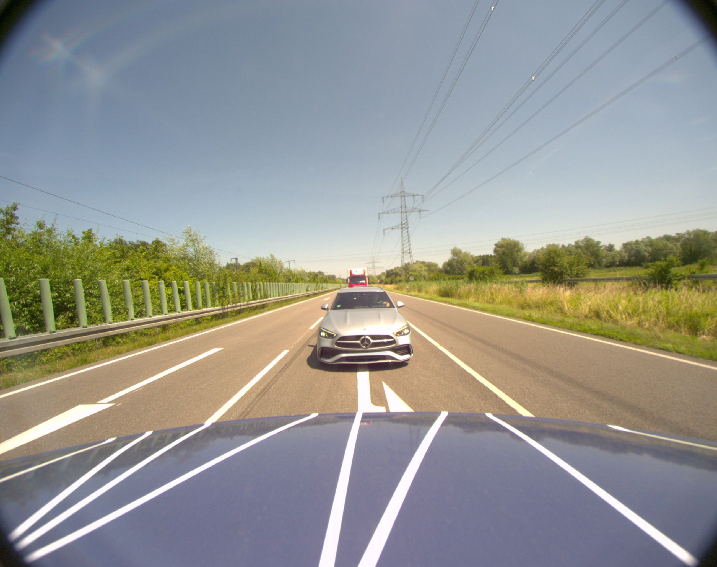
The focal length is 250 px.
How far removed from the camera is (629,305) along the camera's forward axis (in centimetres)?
816

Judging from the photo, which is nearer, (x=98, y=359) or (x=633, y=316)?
(x=98, y=359)

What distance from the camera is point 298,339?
786 centimetres

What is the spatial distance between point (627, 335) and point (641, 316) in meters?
2.49

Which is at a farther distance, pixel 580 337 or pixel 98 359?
pixel 580 337

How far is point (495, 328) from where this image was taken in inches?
336

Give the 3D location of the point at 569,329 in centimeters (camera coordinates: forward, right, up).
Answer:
(751, 627, -127)

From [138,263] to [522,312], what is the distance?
59.6 feet

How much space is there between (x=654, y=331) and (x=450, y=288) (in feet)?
51.8

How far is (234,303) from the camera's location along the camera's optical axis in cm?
1331

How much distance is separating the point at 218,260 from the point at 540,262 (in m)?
26.9

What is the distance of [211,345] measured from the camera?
24.8 ft

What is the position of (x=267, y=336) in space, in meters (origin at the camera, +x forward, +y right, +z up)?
(8.60, -3.17, -1.72)

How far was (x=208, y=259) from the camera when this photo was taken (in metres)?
16.9

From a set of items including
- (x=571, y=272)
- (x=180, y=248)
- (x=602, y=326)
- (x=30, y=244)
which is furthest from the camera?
(x=571, y=272)

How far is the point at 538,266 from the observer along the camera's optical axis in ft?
72.8

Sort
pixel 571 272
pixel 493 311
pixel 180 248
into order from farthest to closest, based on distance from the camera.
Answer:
pixel 571 272, pixel 180 248, pixel 493 311

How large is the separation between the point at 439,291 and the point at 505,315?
14375 millimetres

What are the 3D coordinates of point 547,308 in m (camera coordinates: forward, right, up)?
(11.02, 8.19, -0.96)

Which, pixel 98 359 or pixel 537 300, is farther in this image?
pixel 537 300

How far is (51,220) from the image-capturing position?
7.14 meters

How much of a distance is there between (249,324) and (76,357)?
18.8 ft

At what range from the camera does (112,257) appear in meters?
10.6
